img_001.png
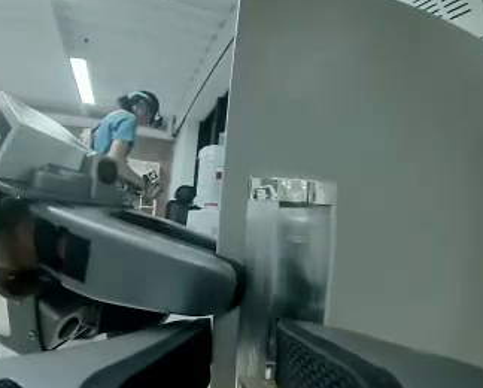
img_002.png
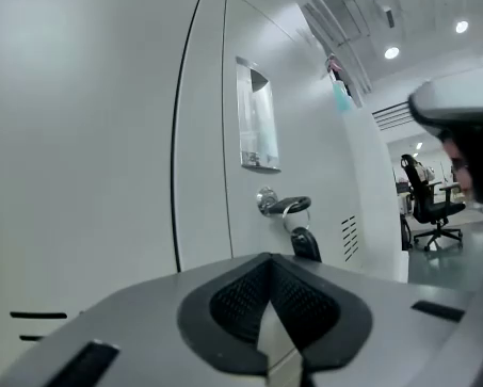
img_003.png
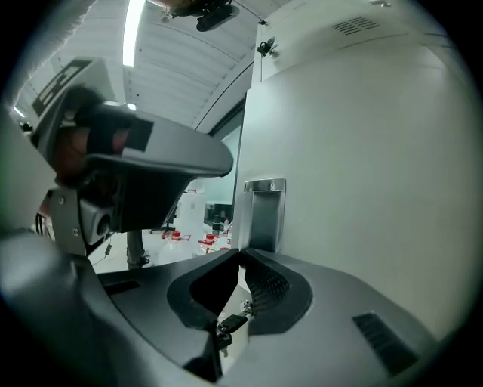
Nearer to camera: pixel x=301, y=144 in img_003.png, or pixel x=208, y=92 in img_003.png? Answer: That would be pixel x=301, y=144 in img_003.png.
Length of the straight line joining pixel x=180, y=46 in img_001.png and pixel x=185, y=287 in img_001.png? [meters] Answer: They're about 3.17 m apart.
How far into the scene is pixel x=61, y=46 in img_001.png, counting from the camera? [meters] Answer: Maybe 2.31 m.
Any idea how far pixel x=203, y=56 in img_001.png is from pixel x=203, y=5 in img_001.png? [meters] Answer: 0.80 m
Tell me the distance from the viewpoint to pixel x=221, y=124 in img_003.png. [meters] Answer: Roughly 2.31 m.
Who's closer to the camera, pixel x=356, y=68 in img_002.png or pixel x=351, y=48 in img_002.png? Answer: Pixel x=351, y=48 in img_002.png sits closer.
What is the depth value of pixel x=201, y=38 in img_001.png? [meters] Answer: 2.39 m from the camera.
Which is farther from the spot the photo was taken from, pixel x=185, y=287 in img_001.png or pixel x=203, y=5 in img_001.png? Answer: It's pixel x=203, y=5 in img_001.png.
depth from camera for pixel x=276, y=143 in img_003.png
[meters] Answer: 0.13 m, roughly.
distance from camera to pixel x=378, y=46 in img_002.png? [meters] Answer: About 2.53 m.
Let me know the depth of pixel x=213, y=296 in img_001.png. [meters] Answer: It's about 0.09 m away.
